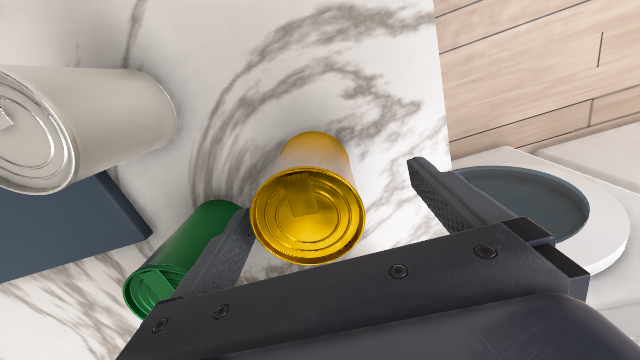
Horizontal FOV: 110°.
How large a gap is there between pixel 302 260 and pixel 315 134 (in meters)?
0.093

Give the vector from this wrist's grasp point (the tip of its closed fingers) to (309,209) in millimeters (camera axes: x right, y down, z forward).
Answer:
(-11, 4, -37)

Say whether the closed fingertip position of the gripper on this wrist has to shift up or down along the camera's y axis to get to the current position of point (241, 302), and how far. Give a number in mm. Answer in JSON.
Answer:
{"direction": "down", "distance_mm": 24}

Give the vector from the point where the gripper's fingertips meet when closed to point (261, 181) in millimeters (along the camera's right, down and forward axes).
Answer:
(-58, -10, 49)

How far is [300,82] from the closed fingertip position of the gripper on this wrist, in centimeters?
8.9

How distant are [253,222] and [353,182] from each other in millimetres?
59

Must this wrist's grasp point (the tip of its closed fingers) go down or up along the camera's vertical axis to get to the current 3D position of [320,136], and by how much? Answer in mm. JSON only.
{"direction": "up", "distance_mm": 45}

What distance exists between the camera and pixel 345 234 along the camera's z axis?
12.7 cm

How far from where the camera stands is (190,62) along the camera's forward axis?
16.6cm

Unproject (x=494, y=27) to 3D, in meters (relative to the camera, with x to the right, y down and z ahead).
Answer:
(0.685, -0.599, 0.887)

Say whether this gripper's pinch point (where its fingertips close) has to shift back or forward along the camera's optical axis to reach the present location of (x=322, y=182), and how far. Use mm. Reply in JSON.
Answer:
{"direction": "back", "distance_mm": 42}

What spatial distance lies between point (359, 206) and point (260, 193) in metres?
0.052

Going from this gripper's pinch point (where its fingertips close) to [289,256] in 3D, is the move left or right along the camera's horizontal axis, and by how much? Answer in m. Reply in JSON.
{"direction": "left", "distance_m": 0.023}

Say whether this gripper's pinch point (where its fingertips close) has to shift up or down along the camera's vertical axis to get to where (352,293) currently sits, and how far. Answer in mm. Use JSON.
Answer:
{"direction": "down", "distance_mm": 16}

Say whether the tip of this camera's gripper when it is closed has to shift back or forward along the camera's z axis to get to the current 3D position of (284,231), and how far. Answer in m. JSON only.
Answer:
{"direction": "back", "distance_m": 0.028}

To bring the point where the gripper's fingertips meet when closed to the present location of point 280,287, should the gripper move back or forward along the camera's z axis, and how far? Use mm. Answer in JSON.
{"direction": "back", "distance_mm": 91}

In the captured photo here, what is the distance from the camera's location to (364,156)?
0.634 ft

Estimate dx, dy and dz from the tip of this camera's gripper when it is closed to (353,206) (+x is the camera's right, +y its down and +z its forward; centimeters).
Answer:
(1.3, 0.2, -3.5)

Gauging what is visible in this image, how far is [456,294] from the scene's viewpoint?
1.86 inches

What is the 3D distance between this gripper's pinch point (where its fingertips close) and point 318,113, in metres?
0.069
